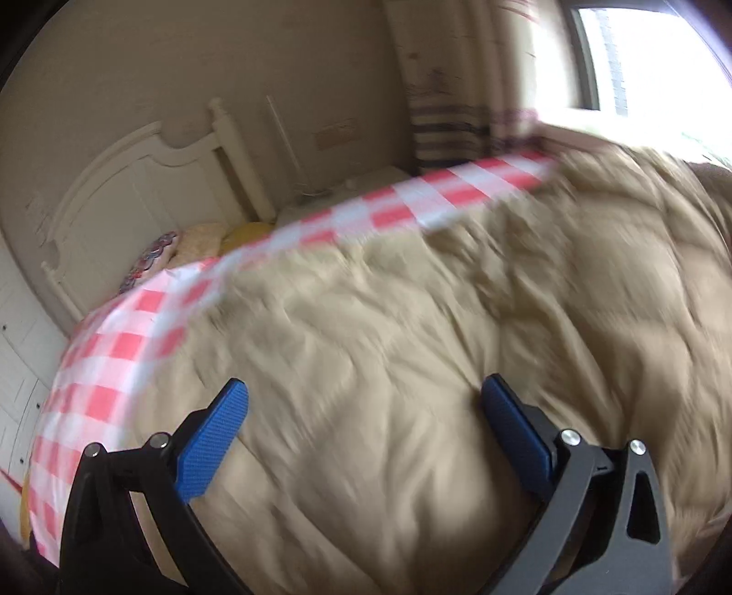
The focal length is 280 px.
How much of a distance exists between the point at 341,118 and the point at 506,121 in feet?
2.272

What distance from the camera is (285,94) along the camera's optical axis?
0.793 meters

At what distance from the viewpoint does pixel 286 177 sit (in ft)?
3.268

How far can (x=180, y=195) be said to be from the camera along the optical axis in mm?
908

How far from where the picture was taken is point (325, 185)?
105.2 cm

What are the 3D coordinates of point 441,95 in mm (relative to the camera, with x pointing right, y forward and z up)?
(224, 642, 606)

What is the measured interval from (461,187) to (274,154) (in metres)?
0.823

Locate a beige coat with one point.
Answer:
(412,320)

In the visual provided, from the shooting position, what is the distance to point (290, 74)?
748 millimetres

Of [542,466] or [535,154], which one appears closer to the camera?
[542,466]

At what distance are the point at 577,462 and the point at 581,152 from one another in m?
0.544

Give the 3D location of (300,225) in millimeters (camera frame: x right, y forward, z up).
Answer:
(-106, 452, 129)

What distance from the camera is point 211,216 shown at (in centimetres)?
99.7

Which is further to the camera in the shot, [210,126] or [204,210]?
[204,210]

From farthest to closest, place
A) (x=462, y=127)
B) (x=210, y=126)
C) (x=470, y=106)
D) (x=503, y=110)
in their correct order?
(x=210, y=126)
(x=462, y=127)
(x=470, y=106)
(x=503, y=110)

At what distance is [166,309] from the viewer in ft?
1.304

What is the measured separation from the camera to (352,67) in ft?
2.537

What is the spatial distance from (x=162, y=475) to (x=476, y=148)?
0.836 metres
